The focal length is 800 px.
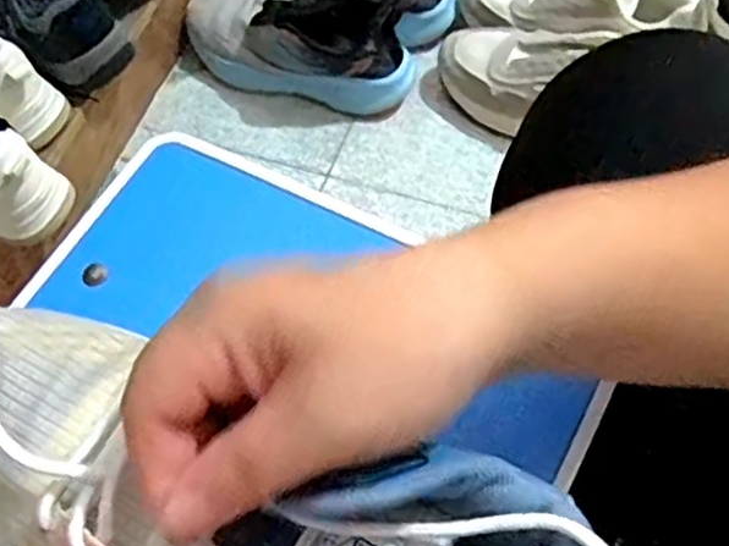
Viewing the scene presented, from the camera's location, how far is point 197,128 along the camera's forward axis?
3.198 ft

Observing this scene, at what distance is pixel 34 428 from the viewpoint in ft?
0.822

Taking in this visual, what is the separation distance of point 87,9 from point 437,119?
39.9cm

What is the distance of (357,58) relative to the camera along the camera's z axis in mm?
885

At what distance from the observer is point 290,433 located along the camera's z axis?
20.0 cm

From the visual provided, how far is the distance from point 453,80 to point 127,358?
72.3 centimetres

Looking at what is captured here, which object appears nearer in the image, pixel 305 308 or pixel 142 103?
pixel 305 308

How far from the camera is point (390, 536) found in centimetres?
21.8

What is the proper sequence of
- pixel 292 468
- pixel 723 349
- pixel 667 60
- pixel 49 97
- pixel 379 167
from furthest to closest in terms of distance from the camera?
1. pixel 379 167
2. pixel 49 97
3. pixel 667 60
4. pixel 723 349
5. pixel 292 468

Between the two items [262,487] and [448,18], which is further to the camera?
[448,18]

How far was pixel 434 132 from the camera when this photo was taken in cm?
94.1

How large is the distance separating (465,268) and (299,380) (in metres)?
0.052

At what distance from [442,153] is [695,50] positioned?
0.563 m

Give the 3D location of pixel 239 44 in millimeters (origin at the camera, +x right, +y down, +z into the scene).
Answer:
(-146, -266, 942)

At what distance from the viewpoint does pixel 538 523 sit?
0.208 metres

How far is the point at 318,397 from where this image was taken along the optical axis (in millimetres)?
200

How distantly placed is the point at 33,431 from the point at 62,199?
21.70 inches

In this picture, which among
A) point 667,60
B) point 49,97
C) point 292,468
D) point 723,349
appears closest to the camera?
point 292,468

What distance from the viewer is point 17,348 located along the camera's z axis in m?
0.269

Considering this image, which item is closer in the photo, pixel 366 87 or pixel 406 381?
pixel 406 381

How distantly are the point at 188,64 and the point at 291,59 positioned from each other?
15.2 cm

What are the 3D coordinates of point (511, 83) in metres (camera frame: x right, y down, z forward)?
(0.160, -0.206, 0.887)

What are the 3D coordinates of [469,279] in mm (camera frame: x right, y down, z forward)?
(27, 2, 208)
